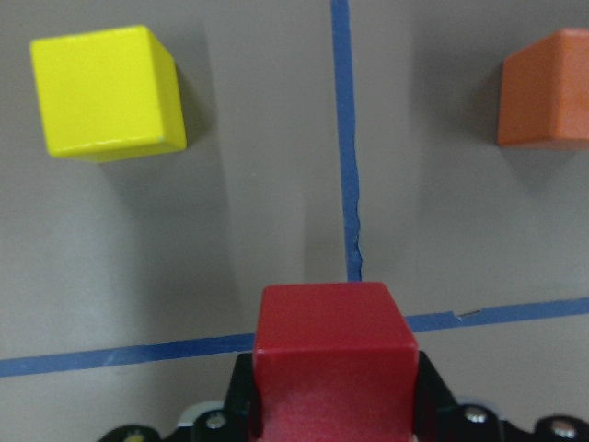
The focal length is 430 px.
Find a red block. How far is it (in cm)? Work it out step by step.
Pixel: (336, 354)
Opposite edges: (254, 362), (417, 362)
Size in pixels = 417 - 254 = 163 px
Real size ≈ 4.9 cm
Depth = focal length * real size / size in pixels = 430 * 4.9 / 163 = 12.9 cm
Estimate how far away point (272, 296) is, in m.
0.161
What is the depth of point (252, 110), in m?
0.214
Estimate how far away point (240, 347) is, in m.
0.227
